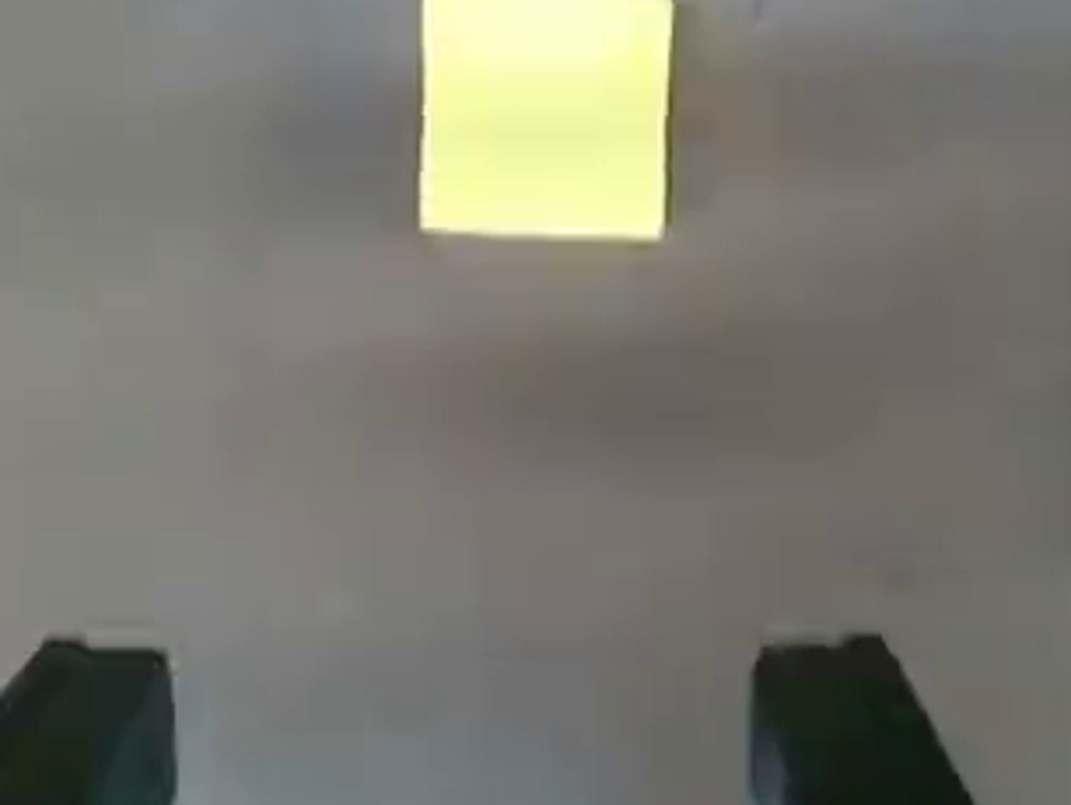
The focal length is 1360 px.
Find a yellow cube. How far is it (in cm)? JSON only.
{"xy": [540, 78], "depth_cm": 33.6}
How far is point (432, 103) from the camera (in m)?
0.338
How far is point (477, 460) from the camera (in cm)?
42.2
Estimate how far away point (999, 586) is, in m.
0.429
